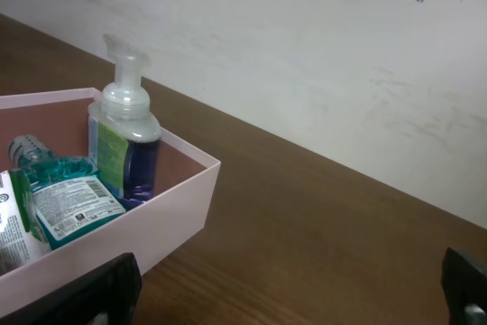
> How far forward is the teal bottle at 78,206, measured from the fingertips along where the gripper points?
14.3 cm
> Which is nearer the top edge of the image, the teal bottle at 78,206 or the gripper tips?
the teal bottle at 78,206
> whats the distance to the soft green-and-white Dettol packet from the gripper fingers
21.2 cm
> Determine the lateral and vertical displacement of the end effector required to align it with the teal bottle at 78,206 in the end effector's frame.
left 17.9 cm and down 7.1 cm
